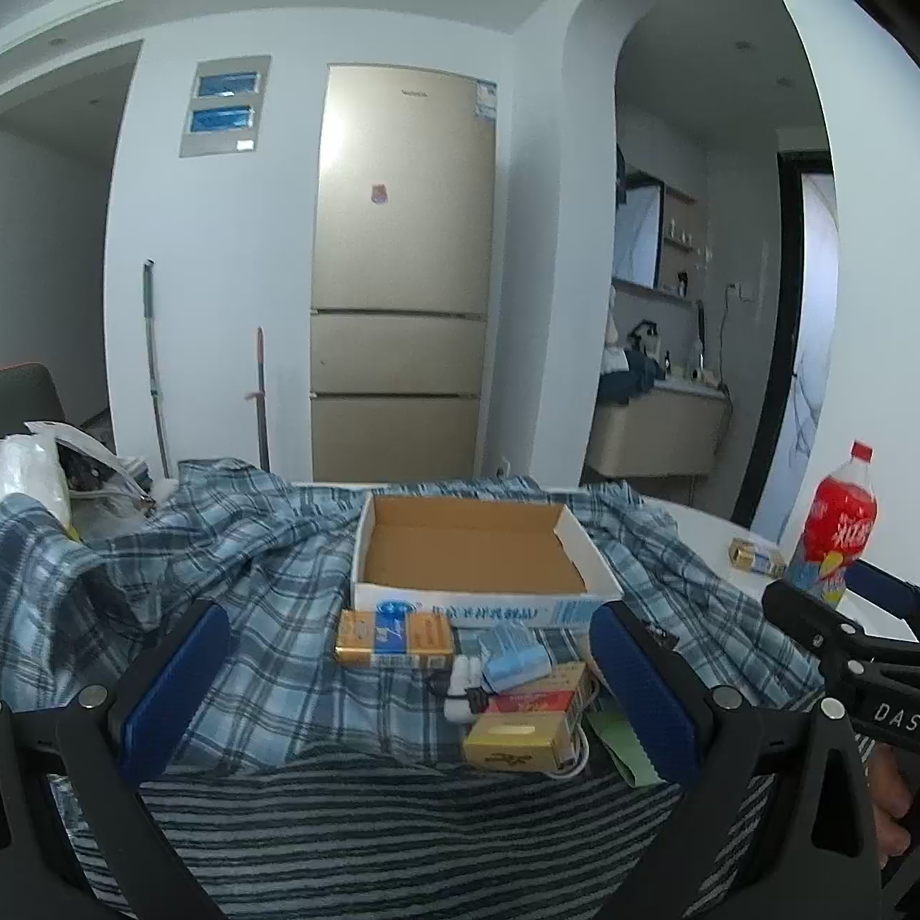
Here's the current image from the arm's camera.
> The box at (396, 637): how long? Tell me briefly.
3.5 inches, roughly.
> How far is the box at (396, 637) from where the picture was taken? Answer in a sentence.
It's roughly 12.3 inches from the lens.
